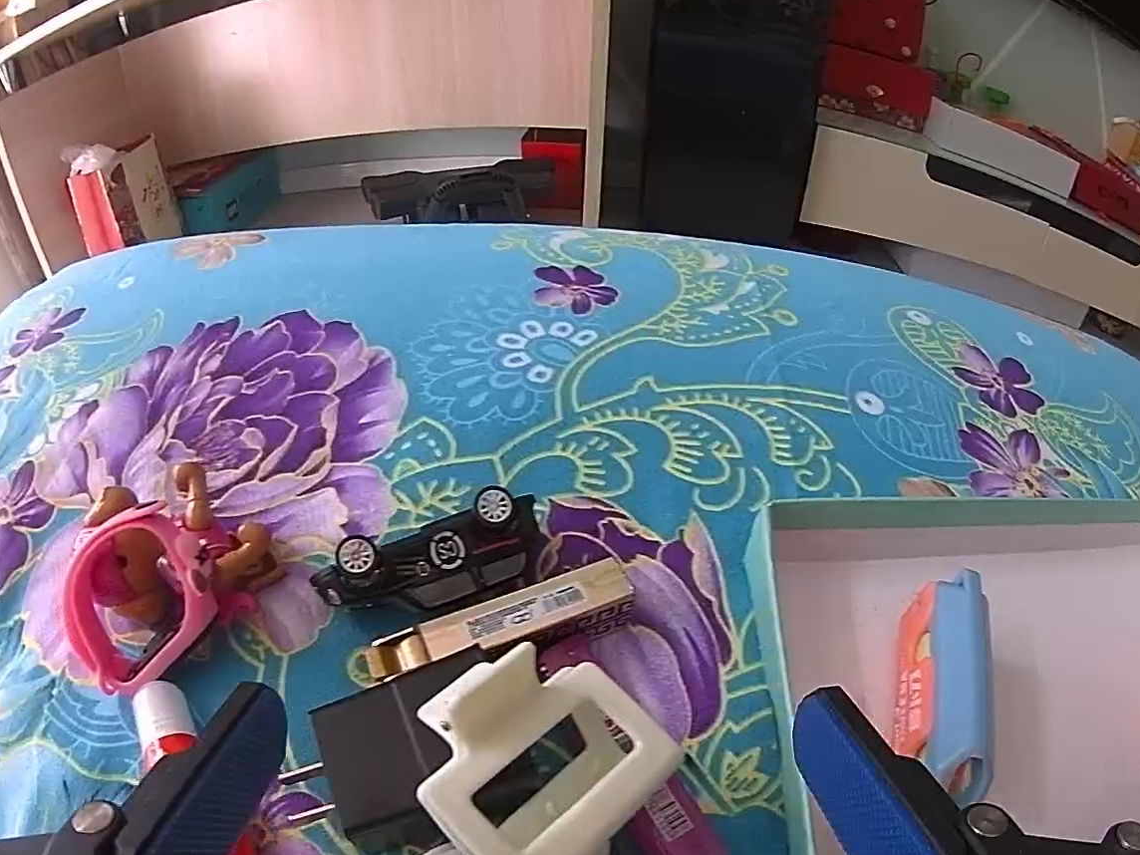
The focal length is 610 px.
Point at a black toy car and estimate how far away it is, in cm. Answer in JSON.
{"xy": [476, 554], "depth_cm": 18.1}
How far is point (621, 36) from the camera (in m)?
1.038
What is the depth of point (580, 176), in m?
1.212
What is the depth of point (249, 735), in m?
0.089
